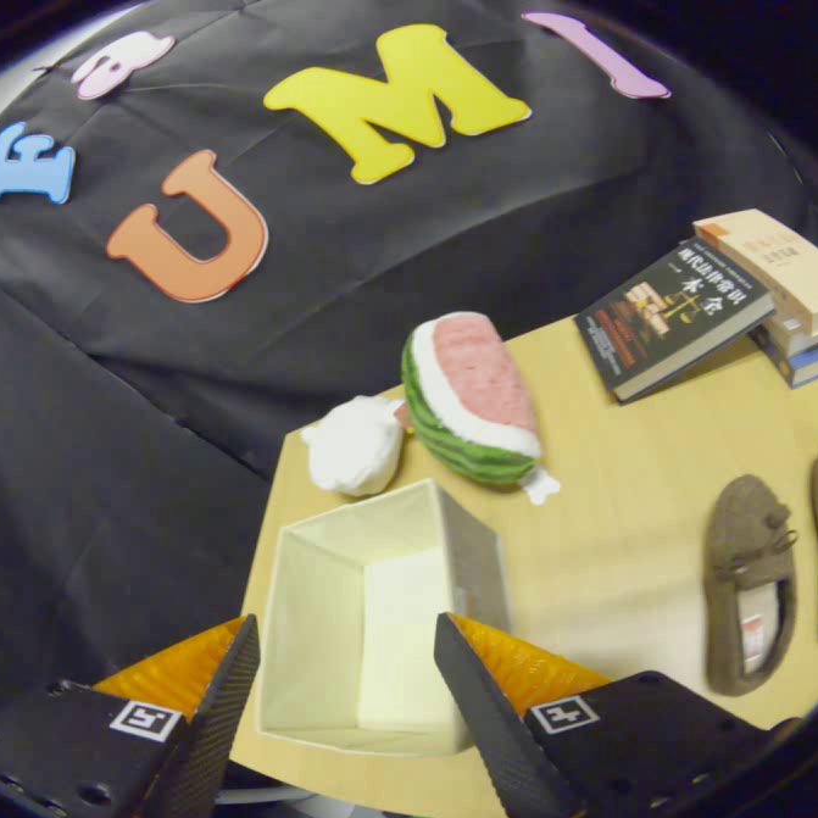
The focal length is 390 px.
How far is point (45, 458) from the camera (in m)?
0.689
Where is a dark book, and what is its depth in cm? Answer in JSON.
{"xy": [668, 317], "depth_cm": 34.4}
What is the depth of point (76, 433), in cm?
75.7
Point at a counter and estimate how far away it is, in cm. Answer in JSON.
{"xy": [638, 537], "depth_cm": 32.0}
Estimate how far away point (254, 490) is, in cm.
109.4
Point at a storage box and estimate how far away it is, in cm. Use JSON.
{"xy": [473, 561], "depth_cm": 33.0}
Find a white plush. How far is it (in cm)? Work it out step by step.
Pixel: (355, 445)
Edges: (306, 447), (402, 447)
Span in pixels = 402 − 306 = 96 px
Actual span ≈ 14.6 cm
Distance from the camera = focal length × actual span / span in pixels = 390 × 14.6 / 96 = 59.3 cm
